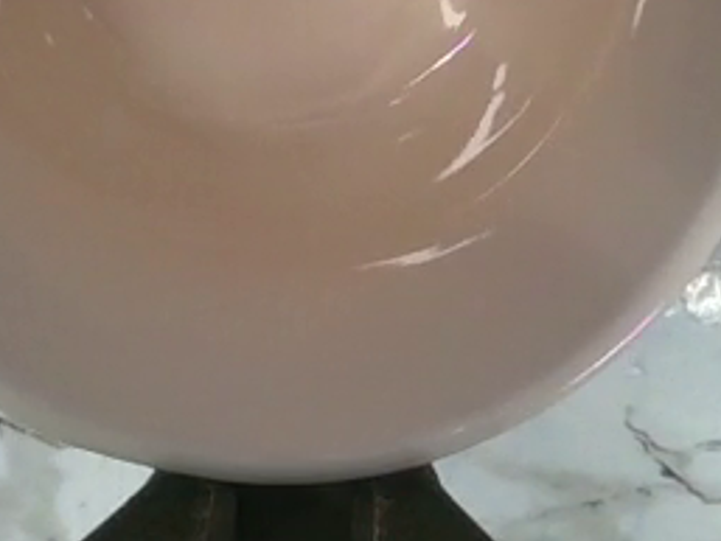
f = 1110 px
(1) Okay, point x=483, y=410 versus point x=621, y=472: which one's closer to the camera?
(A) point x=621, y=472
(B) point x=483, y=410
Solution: B
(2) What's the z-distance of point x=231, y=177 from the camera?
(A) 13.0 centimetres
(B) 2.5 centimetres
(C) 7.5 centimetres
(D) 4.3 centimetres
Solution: A
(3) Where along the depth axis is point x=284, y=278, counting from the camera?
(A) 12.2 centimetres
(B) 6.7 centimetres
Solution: A
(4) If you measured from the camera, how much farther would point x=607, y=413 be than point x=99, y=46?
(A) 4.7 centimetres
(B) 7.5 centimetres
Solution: B
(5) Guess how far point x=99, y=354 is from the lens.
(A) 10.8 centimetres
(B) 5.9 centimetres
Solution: A
